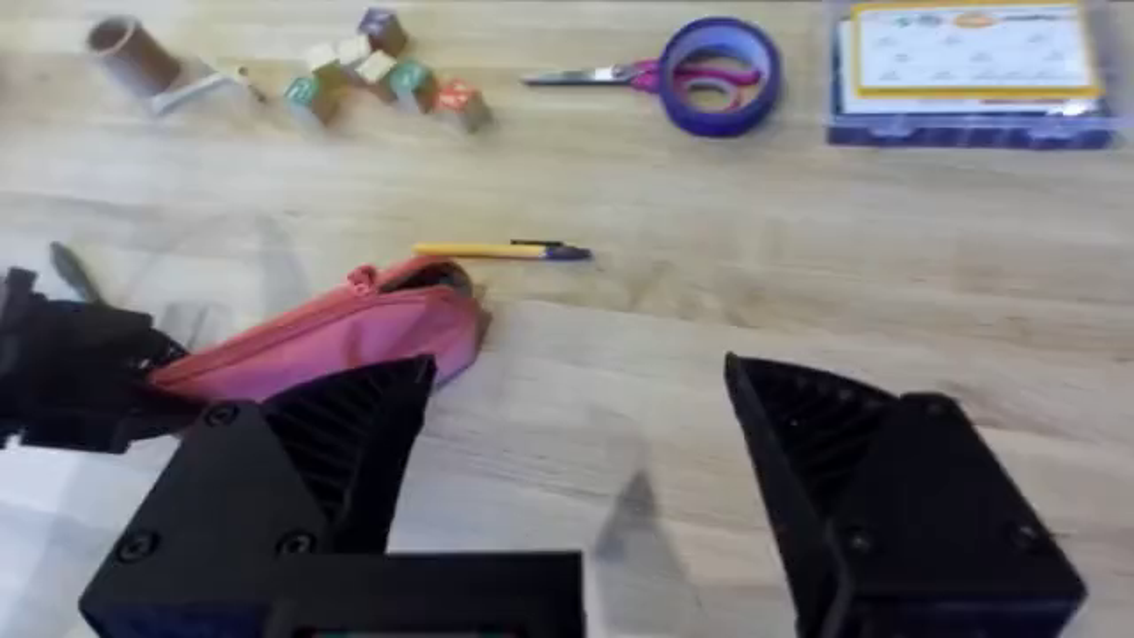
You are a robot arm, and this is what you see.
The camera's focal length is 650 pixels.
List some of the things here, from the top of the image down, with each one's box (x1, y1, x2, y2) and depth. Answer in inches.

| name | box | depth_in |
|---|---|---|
| clear plastic box | [824, 0, 1130, 149] | 17.2 |
| small letter cube | [358, 7, 408, 57] | 24.1 |
| brown cylinder | [87, 16, 181, 97] | 25.0 |
| purple tape roll | [659, 18, 781, 136] | 20.7 |
| small letter cube | [337, 35, 374, 83] | 23.8 |
| small letter cube | [305, 44, 349, 90] | 23.9 |
| small letter cube | [356, 51, 397, 105] | 23.1 |
| pink scissors | [521, 60, 760, 108] | 21.8 |
| small letter cube | [390, 60, 438, 113] | 22.5 |
| small letter cube | [285, 78, 338, 126] | 23.2 |
| small letter cube | [438, 80, 491, 133] | 21.7 |
| yellow pen | [413, 241, 592, 261] | 19.9 |

